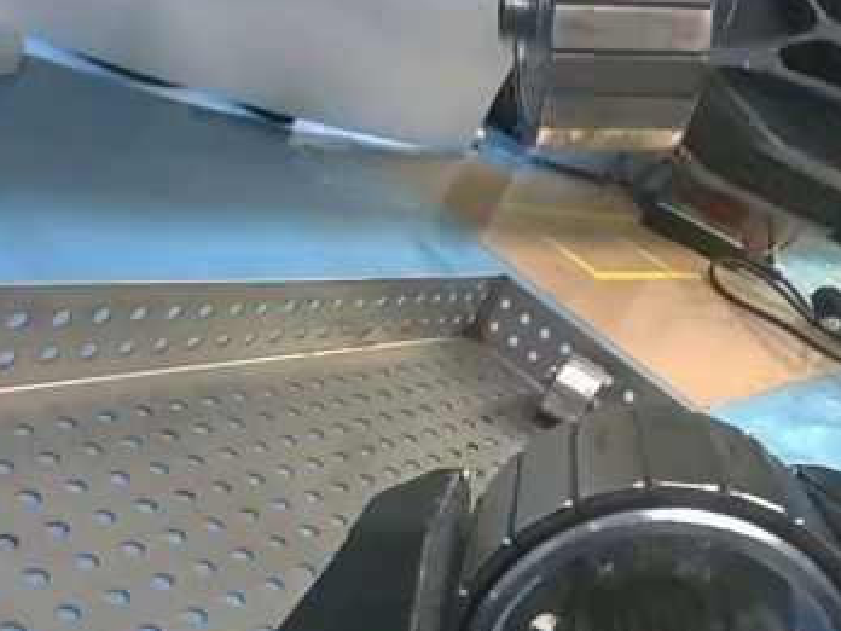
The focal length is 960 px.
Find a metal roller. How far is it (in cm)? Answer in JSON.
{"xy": [605, 10], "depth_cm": 10.9}
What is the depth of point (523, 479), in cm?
8.7
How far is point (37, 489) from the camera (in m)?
0.27
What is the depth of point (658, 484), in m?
0.08
